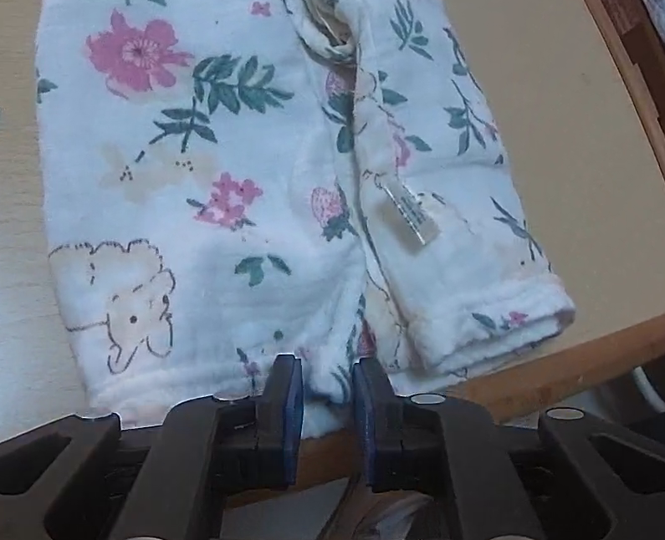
Query: Work out how far the point at x=493, y=256 is from the camera's viewpoint. Tell me briefly.
Result: The camera is 18.9cm from the point at x=493, y=256.
Query: depth from camera for the point at x=391, y=329
Tell me briefly.
Result: Somewhere near 17.0cm.
Query: What distance separates the point at x=162, y=374 from the camera? Tell me briefly.
Result: The camera is 13.4cm from the point at x=162, y=374.
Query: From this vantage point, how far off is the point at x=345, y=226? Tell me briefly.
Result: I'd estimate 17.1cm.
Query: In this image, is the point at x=621, y=292 over 40cm away from the camera? Reply YES or NO.
Result: NO
Query: Camera distance of the point at x=298, y=284? Tell me briefly.
Result: I'd say 15.6cm.
Query: How far from the camera would you say the point at x=130, y=72 is? Tell me briefly.
Result: About 15.3cm from the camera.
